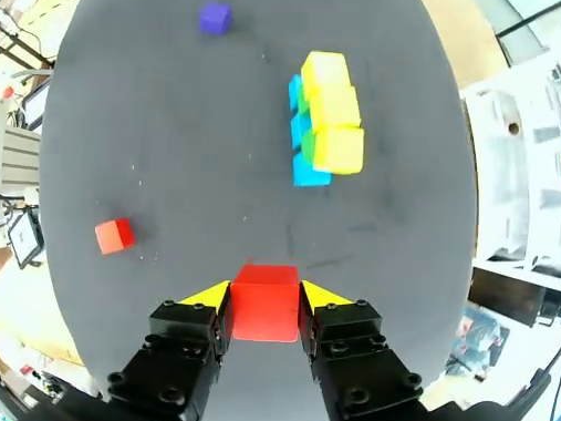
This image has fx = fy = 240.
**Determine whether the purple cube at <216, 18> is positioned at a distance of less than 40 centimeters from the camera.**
yep

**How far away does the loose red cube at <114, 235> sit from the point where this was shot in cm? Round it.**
19

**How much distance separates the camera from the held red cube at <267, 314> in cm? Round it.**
9

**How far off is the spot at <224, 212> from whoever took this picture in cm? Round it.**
24

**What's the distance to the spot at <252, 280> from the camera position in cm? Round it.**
10

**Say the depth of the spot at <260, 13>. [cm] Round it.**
23

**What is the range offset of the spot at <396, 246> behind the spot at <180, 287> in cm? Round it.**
4

